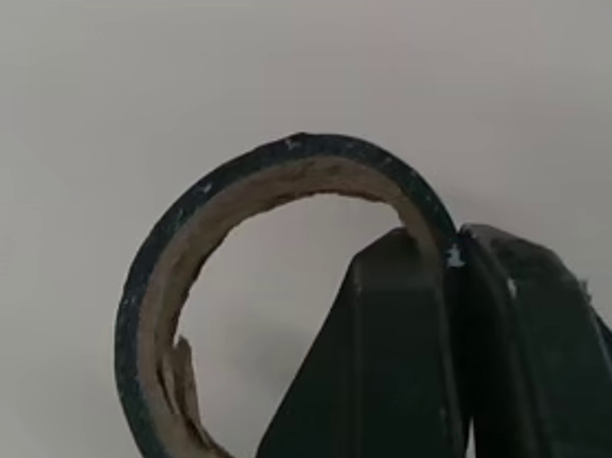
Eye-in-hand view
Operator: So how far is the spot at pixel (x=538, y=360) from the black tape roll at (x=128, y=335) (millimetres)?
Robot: Somewhere around 41 millimetres.
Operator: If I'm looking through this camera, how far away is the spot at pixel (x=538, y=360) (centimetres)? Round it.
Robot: Depth: 7 centimetres.
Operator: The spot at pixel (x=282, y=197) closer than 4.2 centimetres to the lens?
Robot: no
